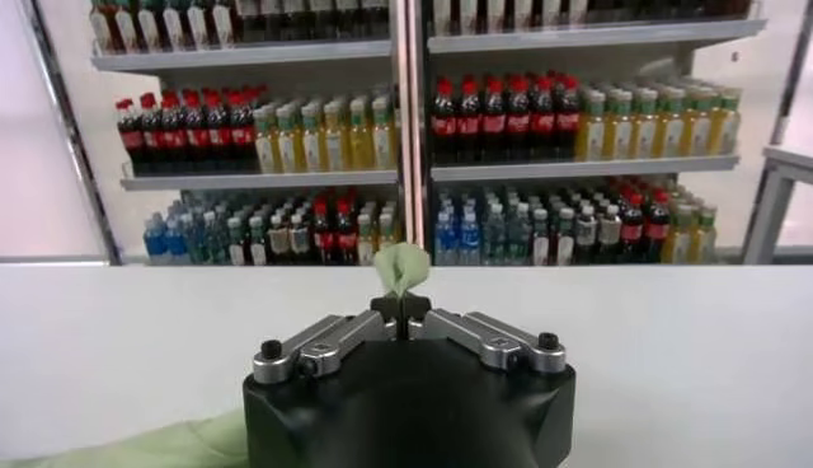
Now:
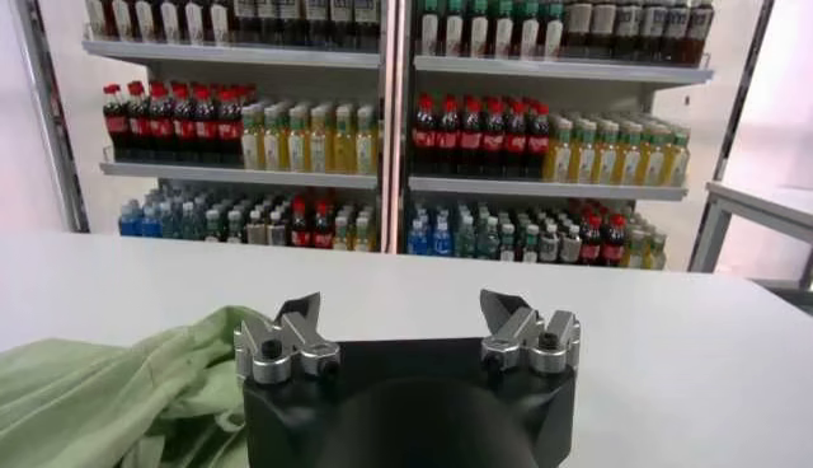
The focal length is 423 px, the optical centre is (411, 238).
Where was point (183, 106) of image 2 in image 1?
[195, 114]
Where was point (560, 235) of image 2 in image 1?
[598, 217]
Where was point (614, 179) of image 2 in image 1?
[654, 152]
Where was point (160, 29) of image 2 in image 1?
[165, 38]
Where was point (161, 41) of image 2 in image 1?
[167, 49]
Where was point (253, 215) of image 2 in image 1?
[274, 220]
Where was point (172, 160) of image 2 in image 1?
[189, 171]
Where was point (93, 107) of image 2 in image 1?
[109, 124]
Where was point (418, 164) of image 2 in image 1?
[440, 154]
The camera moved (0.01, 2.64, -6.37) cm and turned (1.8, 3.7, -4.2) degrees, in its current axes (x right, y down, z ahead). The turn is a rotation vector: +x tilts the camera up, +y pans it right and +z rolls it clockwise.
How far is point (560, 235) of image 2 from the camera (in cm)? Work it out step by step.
Match in image 1: (598, 217)
Lens distortion: small
Without the rotation = (598, 217) rotated by (-1.8, -3.7, 4.2) degrees = (567, 243)
Disparity in y = 243 - 235 = 8 px, too small to triangulate
Estimated depth ~ 139.0 cm
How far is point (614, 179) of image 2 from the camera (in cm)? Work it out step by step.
Match in image 1: (654, 152)
Lens distortion: small
Without the rotation = (654, 152) rotated by (-1.8, -3.7, 4.2) degrees = (623, 185)
Disparity in x = 623 - 614 = 9 px, too small to triangulate
Estimated depth ~ 134.1 cm
